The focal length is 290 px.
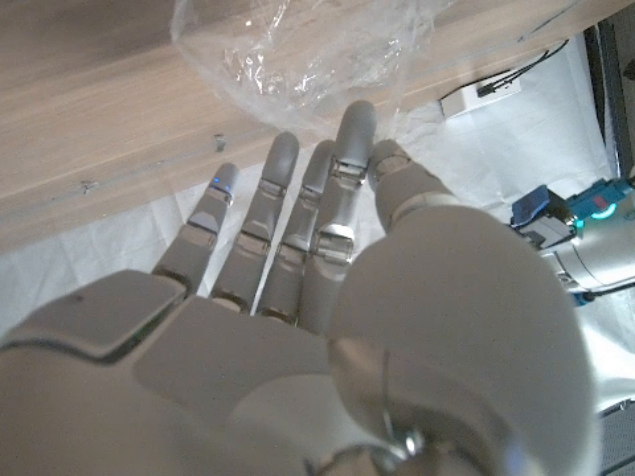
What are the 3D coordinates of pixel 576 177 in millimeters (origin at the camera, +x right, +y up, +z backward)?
(618, 132, -768)

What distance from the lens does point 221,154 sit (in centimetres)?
44.1

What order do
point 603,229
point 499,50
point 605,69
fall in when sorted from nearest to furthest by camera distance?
1. point 603,229
2. point 499,50
3. point 605,69

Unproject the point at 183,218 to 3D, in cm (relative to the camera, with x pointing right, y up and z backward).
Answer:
(-29.4, 3.8, -61.9)

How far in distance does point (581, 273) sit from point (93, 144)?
389 millimetres

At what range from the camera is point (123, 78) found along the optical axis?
0.174m

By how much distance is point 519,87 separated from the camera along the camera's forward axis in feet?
2.285

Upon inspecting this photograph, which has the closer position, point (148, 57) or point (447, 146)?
point (148, 57)

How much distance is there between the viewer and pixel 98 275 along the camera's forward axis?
595mm

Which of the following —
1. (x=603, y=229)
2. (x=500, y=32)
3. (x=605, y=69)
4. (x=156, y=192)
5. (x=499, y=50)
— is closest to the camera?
(x=603, y=229)

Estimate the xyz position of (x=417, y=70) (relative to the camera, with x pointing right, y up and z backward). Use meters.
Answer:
(0.130, 0.204, -0.409)

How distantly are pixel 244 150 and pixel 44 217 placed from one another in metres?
0.313

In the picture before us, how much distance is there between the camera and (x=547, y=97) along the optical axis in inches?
29.94

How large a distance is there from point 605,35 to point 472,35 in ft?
5.904

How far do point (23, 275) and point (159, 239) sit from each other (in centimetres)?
28.5

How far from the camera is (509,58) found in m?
0.564

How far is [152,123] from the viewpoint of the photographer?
250 millimetres

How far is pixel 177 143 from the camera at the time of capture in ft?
1.061

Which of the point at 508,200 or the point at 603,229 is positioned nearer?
the point at 603,229

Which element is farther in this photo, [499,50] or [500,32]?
[499,50]

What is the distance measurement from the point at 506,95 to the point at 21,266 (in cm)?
111.2

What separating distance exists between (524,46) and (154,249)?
75.8 centimetres

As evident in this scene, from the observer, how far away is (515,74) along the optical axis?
0.637 m
